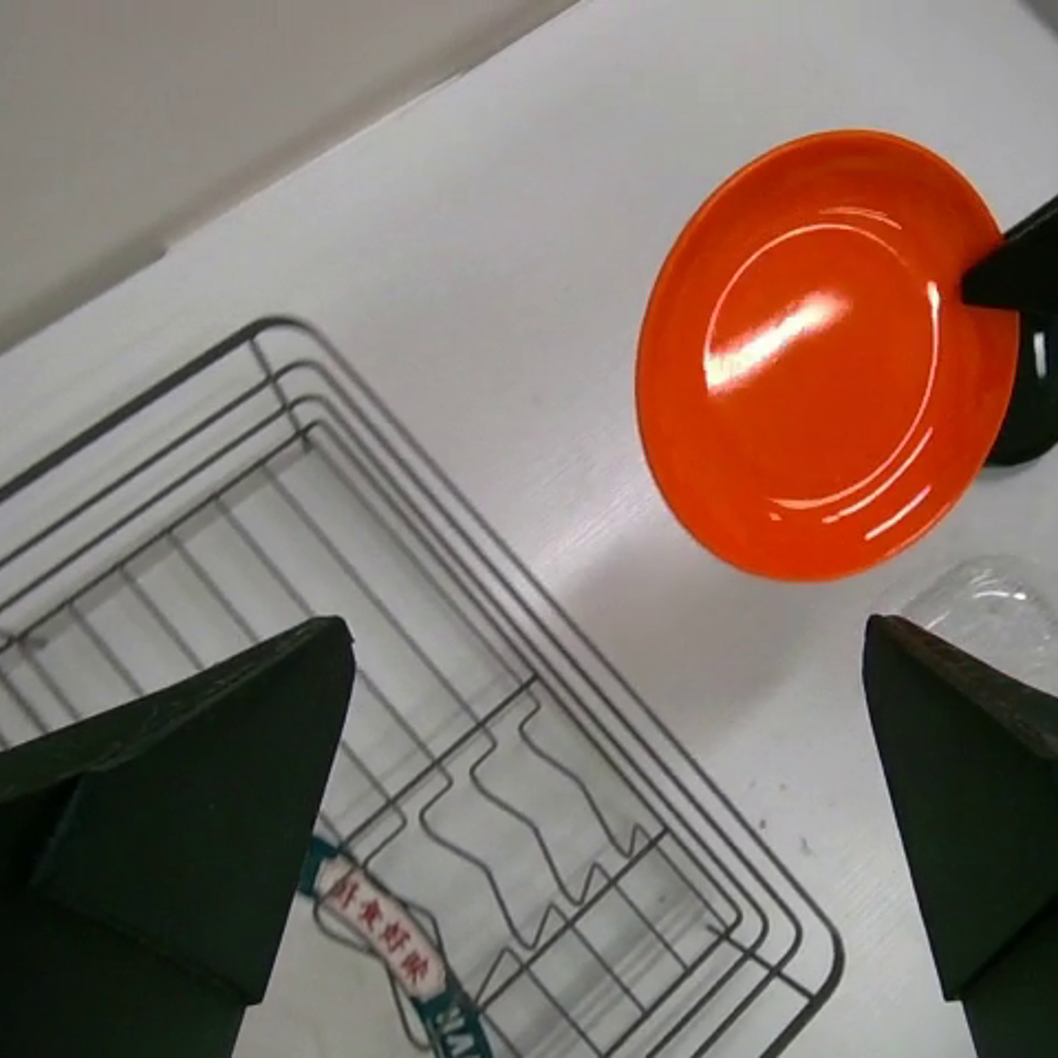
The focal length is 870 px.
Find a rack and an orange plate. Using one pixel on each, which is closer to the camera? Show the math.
Rack: pixel (607, 904), depth ≈ 47.3 cm
Orange plate: pixel (827, 391), depth ≈ 31.1 cm
Depths: 31.1 < 47.3
Closer: orange plate
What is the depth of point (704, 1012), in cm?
46.8
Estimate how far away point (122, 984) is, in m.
0.086
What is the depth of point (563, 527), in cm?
51.7
